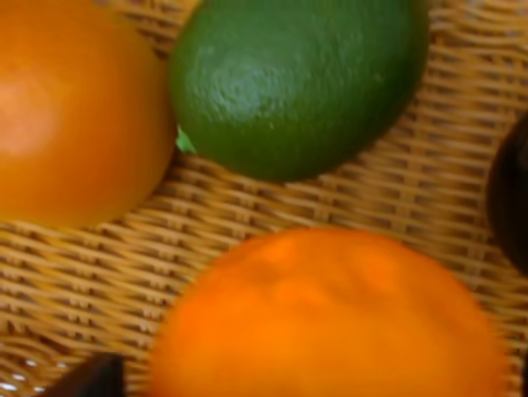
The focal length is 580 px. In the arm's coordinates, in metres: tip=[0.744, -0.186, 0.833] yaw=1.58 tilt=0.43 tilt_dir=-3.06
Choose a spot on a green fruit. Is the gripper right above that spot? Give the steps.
Green fruit: at (301, 82)
Going straight down, the gripper lands at: (314, 320)
Gap right in the picture: about -0.004 m
Gap up in the picture: about 0.069 m
Picture right, in the arm's axes = (cos(yaw), sin(yaw)) = (cos(1.58), sin(1.58)) = (-0.009, 1.000)
Picture up, in the arm's axes = (-sin(yaw), cos(yaw)) = (-1.000, -0.009)
Move = gap right * picture right + gap up * picture up = -0.004 * (-0.009, 1.000) + 0.069 * (-1.000, -0.009) = (-0.069, -0.005) m
Target = tip + move = (0.744, -0.186) + (-0.069, -0.005) = (0.675, -0.191) m
Distance to move = sqrt((-0.069)^2 + (-0.005)^2) = 0.069 m
Lined up (within 0.02 m)? 0.069 >= 0.02, so no
